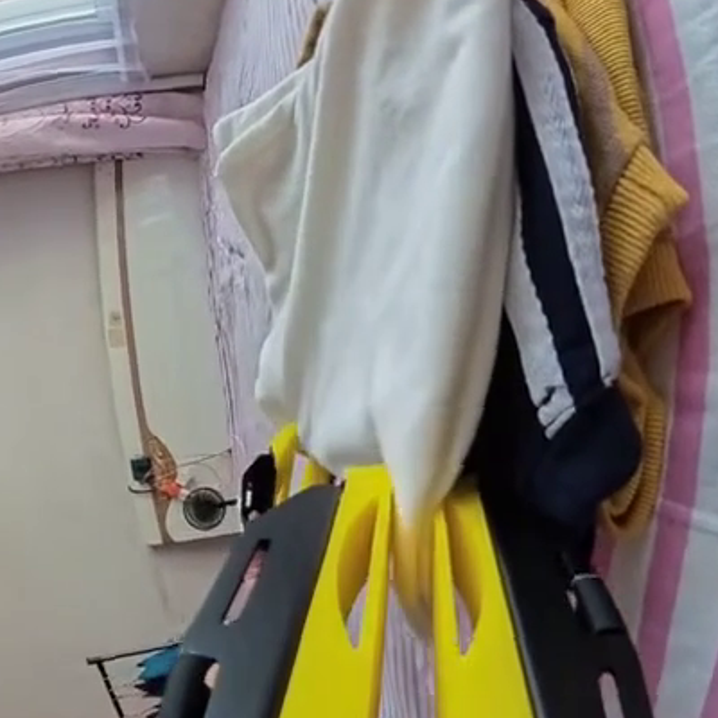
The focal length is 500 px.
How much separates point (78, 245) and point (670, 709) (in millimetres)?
2709

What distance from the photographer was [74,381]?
2.281 meters

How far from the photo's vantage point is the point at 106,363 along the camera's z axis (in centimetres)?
233.4

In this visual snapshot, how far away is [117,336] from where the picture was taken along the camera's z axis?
7.603 ft

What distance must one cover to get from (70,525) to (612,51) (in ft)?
9.058

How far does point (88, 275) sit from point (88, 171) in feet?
1.715

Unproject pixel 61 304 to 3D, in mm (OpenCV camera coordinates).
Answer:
(-1438, -324, 2258)

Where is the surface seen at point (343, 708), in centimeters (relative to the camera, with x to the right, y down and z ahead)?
(-0.3, 4.7, 5.8)

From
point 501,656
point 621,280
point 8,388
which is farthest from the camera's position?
point 8,388

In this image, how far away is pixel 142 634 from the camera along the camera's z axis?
230.5 centimetres

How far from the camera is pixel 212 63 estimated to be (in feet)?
5.940

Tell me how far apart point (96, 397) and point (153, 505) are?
1.985 ft

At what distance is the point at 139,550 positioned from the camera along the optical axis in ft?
7.716

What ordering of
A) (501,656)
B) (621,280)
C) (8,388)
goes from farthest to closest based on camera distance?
(8,388) → (621,280) → (501,656)

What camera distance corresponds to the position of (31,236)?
7.185ft

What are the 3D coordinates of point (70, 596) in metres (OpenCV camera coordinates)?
(-1.554, 1.148, 2.202)

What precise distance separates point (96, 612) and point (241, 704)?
9.396 ft

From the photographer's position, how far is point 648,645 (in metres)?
0.168

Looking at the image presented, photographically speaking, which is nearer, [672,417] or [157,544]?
[672,417]

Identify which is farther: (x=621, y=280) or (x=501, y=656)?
(x=621, y=280)

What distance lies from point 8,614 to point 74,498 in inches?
30.34

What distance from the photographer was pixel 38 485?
2201 millimetres
